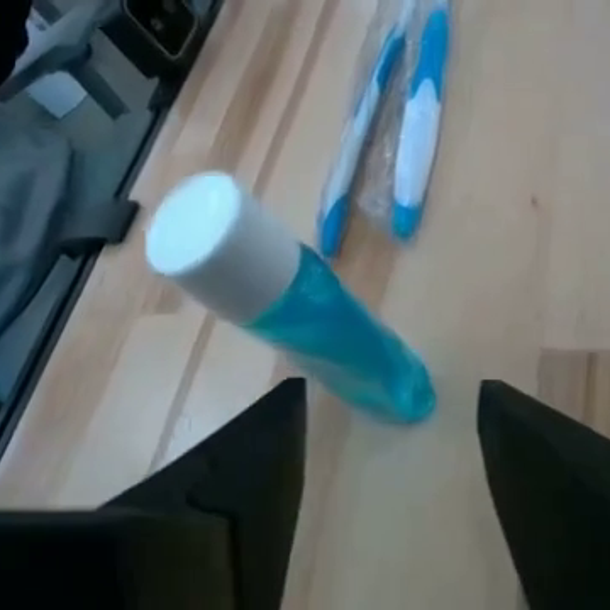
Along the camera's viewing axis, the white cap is 0.092m out.
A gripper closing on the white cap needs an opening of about 0.028m.
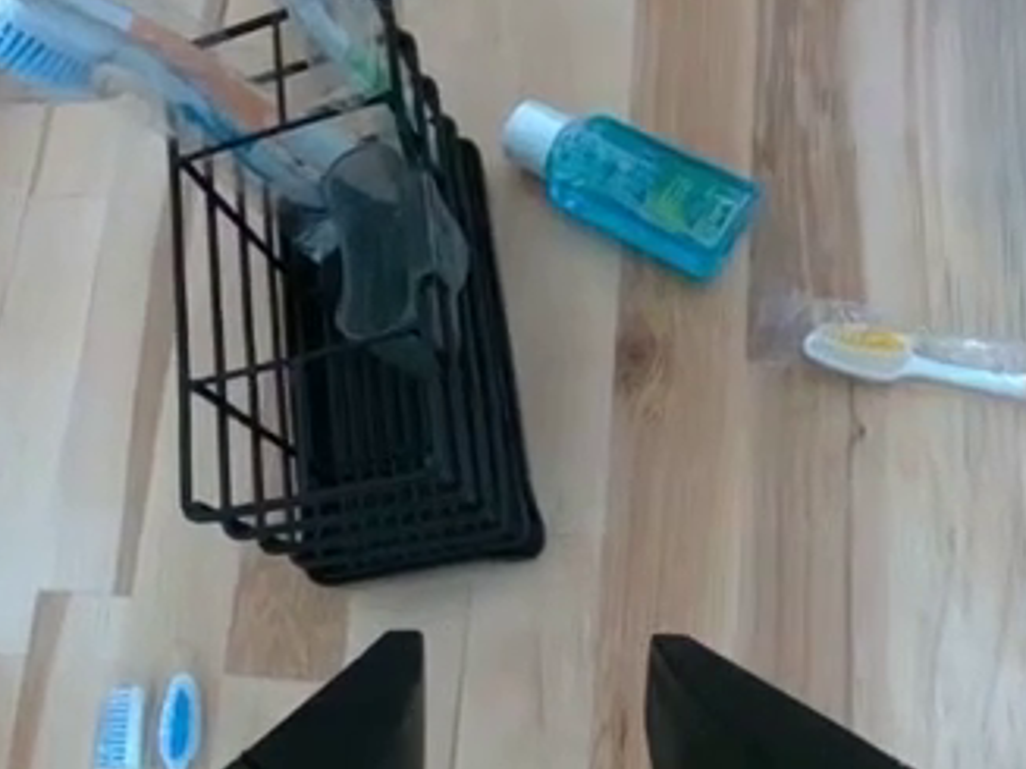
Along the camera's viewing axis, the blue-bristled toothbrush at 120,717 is 0.360m out.
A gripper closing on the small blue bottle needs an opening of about 0.034m.
